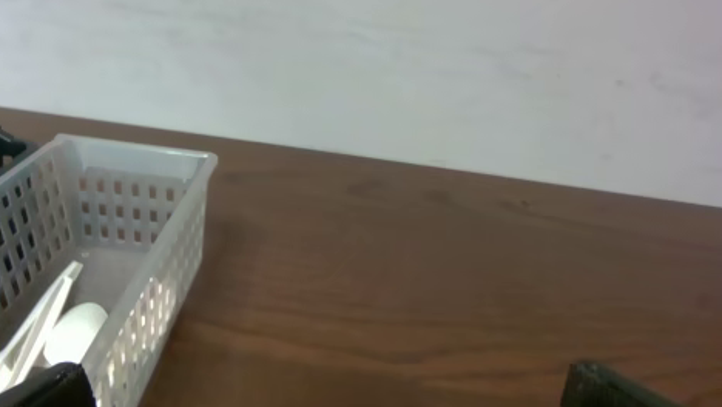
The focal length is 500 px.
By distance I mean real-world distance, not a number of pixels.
straight-line distance pixel (585, 156) to pixel (432, 327): 35.7 cm
camera range to pixel (307, 258): 42.3 cm
pixel (585, 156) range from camera: 61.8 cm
which nearer pixel (136, 312) vs pixel (239, 230): Pixel (136, 312)
